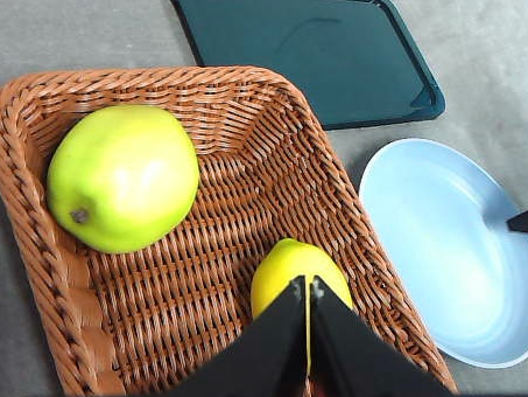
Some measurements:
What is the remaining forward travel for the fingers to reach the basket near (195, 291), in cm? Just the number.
16.0

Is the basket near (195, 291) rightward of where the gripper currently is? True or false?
False.

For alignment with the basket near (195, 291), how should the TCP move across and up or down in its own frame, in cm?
left 6.8; down 9.8

